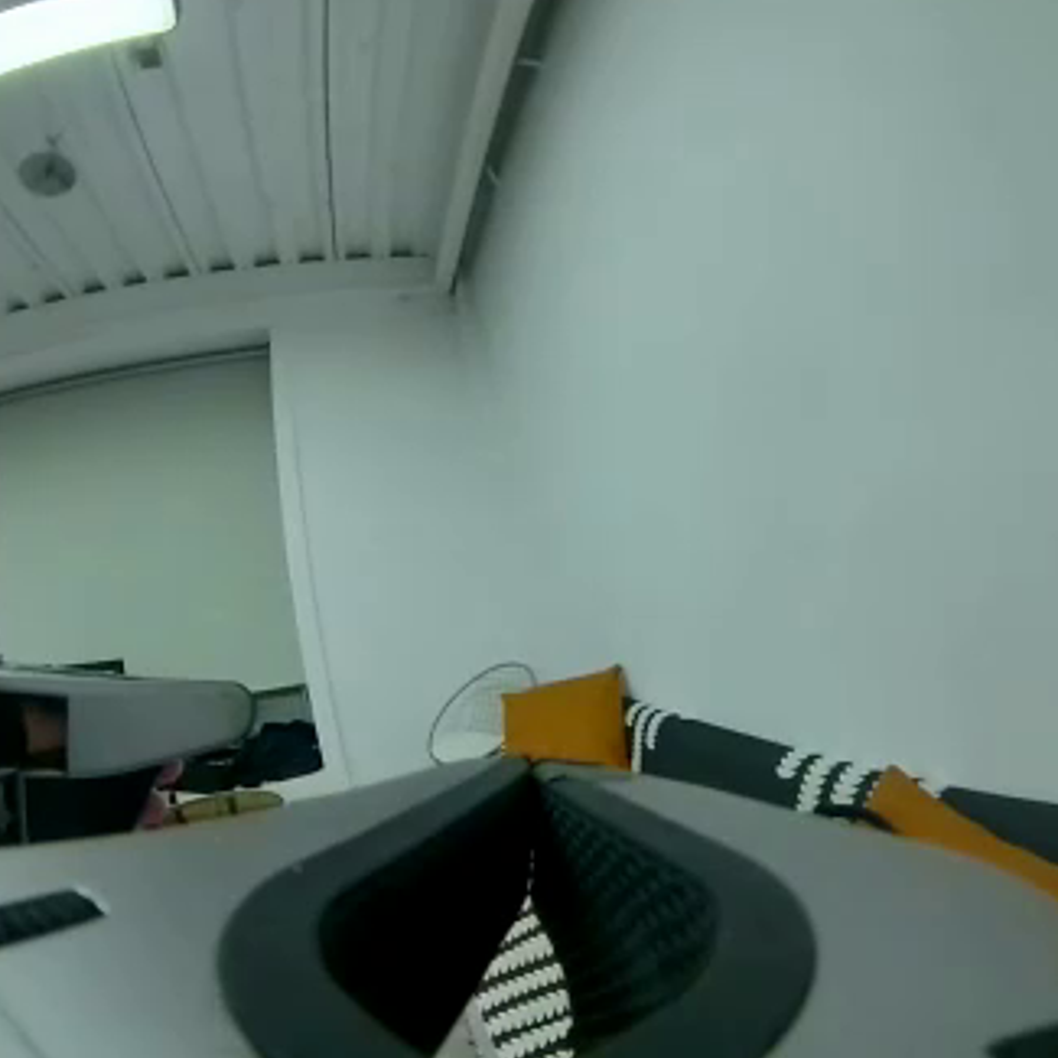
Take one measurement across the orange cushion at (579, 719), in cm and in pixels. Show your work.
Actual span ≈ 33.5 cm
Edges: (506, 723), (620, 717)
Span in pixels = √((620 - 506)² + (723 - 717)²) = 114 px
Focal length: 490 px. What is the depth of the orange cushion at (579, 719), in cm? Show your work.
Distance from the camera = focal length · actual span / span in pixels = 490 · 33.5 / 114 = 144.0 cm
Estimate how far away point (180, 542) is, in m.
2.118
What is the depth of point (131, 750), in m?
0.117
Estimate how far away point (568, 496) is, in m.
1.622
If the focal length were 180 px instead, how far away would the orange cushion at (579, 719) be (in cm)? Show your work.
Distance from the camera = focal length · actual span / span in pixels = 180 · 33.5 / 114 = 52.9 cm
